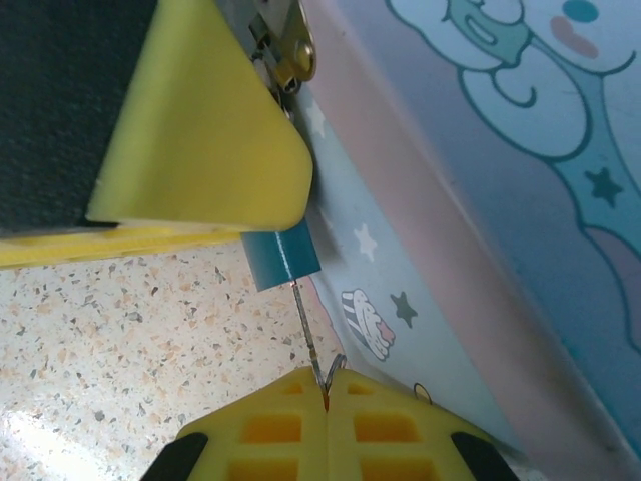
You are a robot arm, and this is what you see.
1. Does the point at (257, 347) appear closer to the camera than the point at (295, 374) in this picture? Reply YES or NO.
NO
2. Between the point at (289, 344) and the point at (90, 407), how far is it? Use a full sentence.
The point at (90, 407) and the point at (289, 344) sit about 7.6cm from each other.
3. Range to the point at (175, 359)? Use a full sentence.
Measured from the camera, the point at (175, 359) is 14.6cm away.
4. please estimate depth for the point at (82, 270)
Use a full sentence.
Looking through the camera, the point at (82, 270) is about 15.5cm away.
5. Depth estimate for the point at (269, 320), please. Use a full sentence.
From where the picture was taken, the point at (269, 320) is about 14.9cm away.
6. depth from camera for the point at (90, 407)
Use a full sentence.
The point at (90, 407) lies at roughly 14.2cm from the camera.
